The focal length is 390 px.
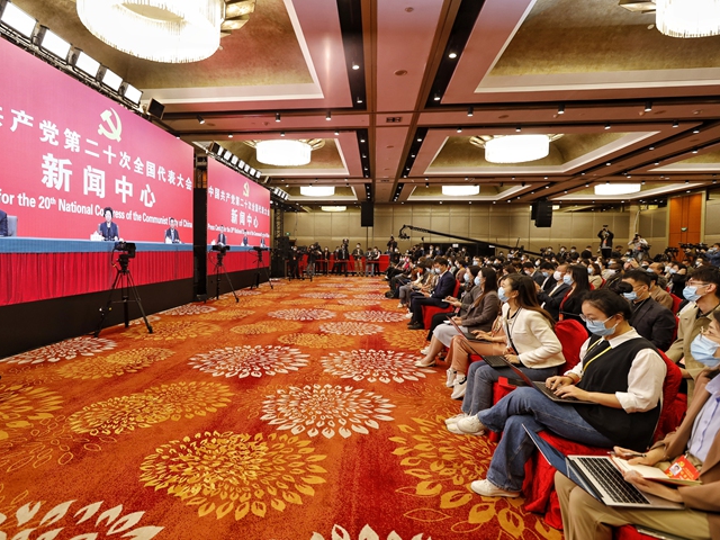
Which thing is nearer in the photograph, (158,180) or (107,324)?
(107,324)

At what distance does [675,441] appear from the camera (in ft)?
5.20

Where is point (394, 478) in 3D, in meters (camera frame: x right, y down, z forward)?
(0.18, 1.15, 2.20)

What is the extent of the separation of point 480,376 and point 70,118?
18.3 ft

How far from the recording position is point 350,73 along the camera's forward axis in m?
5.89

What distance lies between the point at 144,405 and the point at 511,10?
5.32 metres

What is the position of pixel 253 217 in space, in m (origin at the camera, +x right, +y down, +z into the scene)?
(-3.38, -1.65, 12.19)

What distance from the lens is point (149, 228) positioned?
649 cm

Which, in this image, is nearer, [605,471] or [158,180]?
[605,471]

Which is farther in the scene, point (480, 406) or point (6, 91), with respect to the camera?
point (6, 91)

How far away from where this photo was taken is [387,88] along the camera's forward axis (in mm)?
6399

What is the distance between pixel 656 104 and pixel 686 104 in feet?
1.63

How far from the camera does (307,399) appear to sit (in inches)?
128

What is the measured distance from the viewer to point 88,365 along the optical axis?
3.88 metres

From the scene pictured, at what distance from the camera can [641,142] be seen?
9.92 meters

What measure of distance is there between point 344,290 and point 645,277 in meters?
8.82

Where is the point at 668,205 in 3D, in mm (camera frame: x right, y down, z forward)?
(14949, -3155, 20521)

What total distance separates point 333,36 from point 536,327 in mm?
4186

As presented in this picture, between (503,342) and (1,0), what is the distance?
5814 mm

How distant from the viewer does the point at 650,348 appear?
1879 mm

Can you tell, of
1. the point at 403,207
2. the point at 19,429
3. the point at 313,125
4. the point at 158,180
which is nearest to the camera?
the point at 19,429

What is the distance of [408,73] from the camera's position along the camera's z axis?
5.88m

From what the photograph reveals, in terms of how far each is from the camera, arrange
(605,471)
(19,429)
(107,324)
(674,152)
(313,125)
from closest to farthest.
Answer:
1. (605,471)
2. (19,429)
3. (107,324)
4. (313,125)
5. (674,152)
